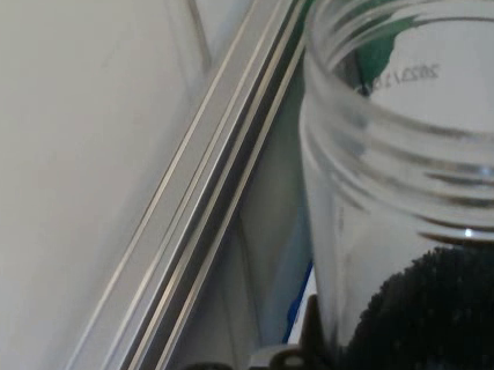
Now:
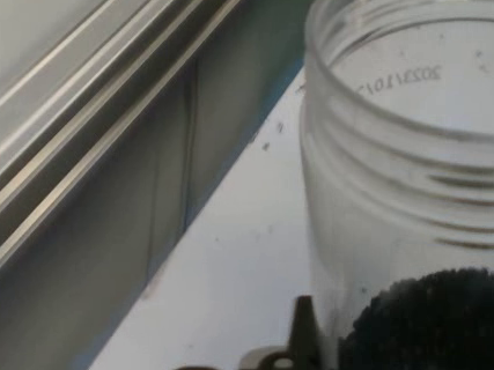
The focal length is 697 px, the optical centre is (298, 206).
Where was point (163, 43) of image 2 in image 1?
[206, 224]
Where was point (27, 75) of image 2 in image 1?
[108, 286]
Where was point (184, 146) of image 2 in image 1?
[243, 267]
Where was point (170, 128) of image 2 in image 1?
[228, 260]
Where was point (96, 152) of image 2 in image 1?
[176, 331]
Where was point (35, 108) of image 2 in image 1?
[122, 317]
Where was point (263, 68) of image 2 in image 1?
[293, 170]
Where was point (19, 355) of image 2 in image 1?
out of view
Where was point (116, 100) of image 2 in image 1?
[181, 286]
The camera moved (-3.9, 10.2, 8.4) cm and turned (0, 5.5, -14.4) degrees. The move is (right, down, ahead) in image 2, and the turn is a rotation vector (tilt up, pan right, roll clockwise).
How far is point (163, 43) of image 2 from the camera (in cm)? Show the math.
Match in image 1: (206, 224)
Lens distortion: small
Corrected for the turn = (206, 224) rotated by (0, -5.5, 14.4) degrees = (136, 192)
Shift in y = 192 - 43 = 149 px
Pixels from centre = 192 - 206 = -14 px
Depth = (focal length · move down - pixels from centre · move ahead) / shift = (697 · 10.2 - (-14) · 8.4) / 149 = (7109.4 - (-117.6)) / 149 = 7227 / 149 = 48.5 cm
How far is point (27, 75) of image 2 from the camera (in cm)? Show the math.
Match in image 1: (108, 286)
Lens distortion: small
Corrected for the turn = (108, 286) rotated by (0, -5.5, 14.4) degrees = (20, 229)
Shift in y = 229 - 75 = 154 px
Pixels from centre = 229 - 206 = 23 px
Depth = (focal length · move down - pixels from centre · move ahead) / shift = (697 · 10.2 - 23 · 8.4) / 154 = (7109.4 - 193.2) / 154 = 6916.2 / 154 = 44.9 cm
